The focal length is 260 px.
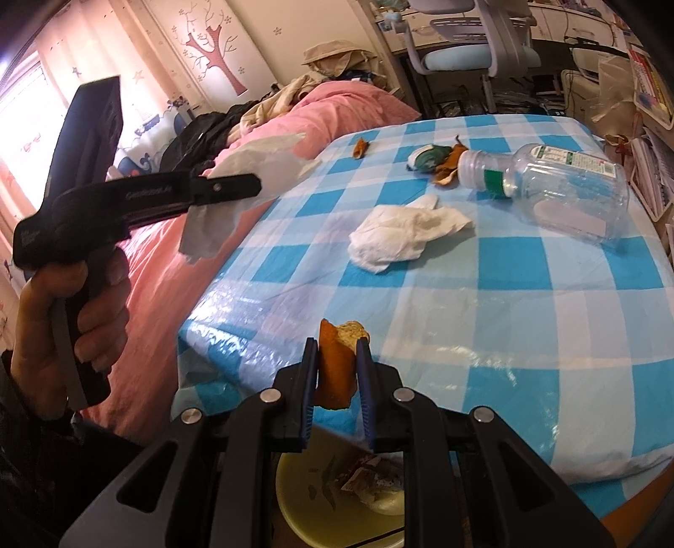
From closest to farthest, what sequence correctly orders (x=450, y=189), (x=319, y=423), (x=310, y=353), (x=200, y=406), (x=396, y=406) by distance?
1. (x=396, y=406)
2. (x=310, y=353)
3. (x=319, y=423)
4. (x=450, y=189)
5. (x=200, y=406)

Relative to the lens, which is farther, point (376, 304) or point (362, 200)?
point (362, 200)

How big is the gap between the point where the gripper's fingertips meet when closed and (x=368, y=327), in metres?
0.05

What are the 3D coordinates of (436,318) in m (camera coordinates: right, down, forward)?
(0.064, 0.023, 0.158)

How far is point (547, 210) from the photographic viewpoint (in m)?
0.15

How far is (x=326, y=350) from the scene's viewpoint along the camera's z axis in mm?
116

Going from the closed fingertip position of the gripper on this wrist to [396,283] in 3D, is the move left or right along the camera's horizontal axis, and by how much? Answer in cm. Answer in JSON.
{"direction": "right", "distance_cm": 4.4}

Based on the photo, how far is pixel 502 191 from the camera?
18.0 cm

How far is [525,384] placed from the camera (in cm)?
10.3

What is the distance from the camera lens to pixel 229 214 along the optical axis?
0.17 metres

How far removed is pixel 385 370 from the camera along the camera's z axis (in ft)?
0.30

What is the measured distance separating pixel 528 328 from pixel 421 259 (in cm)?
10.0

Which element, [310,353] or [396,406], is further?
[310,353]

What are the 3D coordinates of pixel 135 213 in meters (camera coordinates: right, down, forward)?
(-0.102, -0.035, 0.098)

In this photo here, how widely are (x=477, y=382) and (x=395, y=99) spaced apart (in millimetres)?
885

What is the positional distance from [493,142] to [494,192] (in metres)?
0.16

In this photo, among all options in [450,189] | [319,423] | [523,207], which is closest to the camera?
[319,423]

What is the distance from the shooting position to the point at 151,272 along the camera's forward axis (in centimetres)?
30.9

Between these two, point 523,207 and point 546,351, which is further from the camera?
point 523,207

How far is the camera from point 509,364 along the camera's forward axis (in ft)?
0.38

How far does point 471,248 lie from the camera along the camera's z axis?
183 millimetres

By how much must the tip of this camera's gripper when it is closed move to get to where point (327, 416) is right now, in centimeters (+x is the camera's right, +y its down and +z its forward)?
(-0.7, 4.5, 1.7)

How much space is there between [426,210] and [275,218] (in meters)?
0.22

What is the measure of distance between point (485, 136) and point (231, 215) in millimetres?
356

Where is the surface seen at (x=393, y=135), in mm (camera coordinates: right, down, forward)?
(101, -267, 403)

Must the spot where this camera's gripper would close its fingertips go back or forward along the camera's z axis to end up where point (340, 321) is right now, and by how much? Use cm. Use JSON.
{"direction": "forward", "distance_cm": 6.1}

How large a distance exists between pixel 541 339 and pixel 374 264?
0.451 feet
